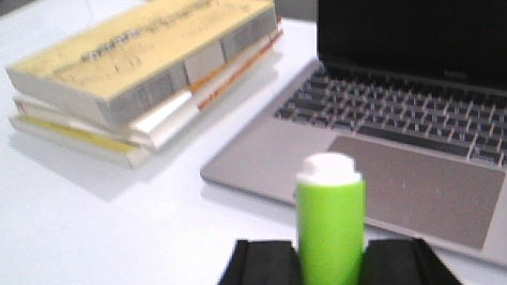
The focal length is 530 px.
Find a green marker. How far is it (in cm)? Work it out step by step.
Location: (331, 205)
Edges: (302, 280), (358, 279)
Size in pixels = √((358 − 302)² + (280 − 279)²) = 56 px
Real size ≈ 1.1 cm
Distance from the camera = focal length × real size ÷ size in pixels = 530 × 1.1 ÷ 56 = 10.4 cm
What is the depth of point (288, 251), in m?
0.103
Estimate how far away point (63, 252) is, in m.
0.369
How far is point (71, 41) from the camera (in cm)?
50.2
